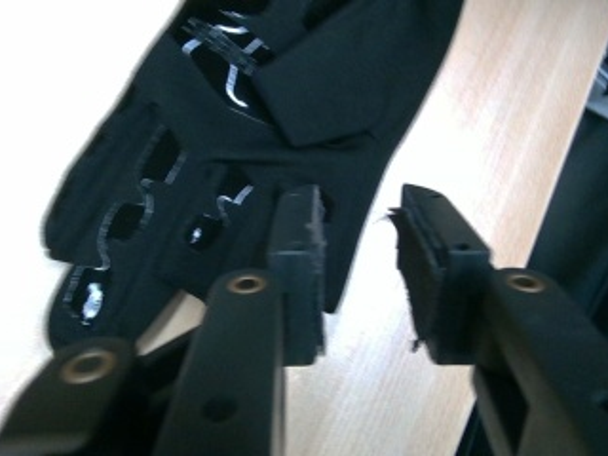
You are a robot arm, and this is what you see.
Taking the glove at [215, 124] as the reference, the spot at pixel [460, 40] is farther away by 50 mm.
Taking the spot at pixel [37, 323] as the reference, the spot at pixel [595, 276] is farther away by 57 mm.
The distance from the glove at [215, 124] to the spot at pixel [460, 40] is 130 mm.
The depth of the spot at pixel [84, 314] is 128 mm.
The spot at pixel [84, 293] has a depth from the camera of 129 mm.
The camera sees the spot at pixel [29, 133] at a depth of 145 mm.
